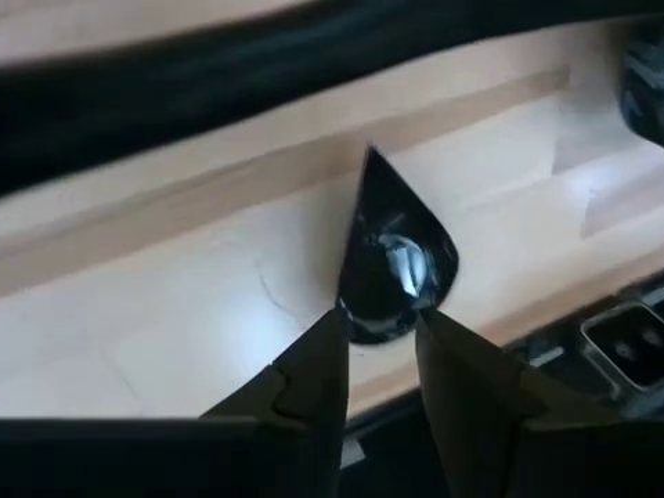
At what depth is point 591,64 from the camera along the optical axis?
14.8 centimetres

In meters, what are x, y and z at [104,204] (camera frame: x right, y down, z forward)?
(-0.058, -0.011, 0.115)

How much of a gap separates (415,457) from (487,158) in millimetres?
143

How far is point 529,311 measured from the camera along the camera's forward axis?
0.720 feet

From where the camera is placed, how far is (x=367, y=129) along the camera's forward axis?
0.13m

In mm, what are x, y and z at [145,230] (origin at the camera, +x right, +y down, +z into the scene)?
(-50, -5, 123)

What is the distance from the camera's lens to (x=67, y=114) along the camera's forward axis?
0.10m

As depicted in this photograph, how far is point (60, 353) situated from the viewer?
0.14 m

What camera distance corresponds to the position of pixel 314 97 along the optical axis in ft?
0.39

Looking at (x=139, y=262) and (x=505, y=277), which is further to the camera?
(x=505, y=277)

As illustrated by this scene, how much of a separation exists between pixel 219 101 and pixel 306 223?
0.05 m

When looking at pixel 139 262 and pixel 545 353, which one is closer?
pixel 139 262

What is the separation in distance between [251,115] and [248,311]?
68 millimetres

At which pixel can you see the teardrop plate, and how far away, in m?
(390, 259), 0.139 m

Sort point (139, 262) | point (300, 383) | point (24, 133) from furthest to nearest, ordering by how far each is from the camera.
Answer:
point (139, 262) → point (24, 133) → point (300, 383)

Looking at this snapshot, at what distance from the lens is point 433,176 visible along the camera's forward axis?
150mm

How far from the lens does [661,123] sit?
0.14m
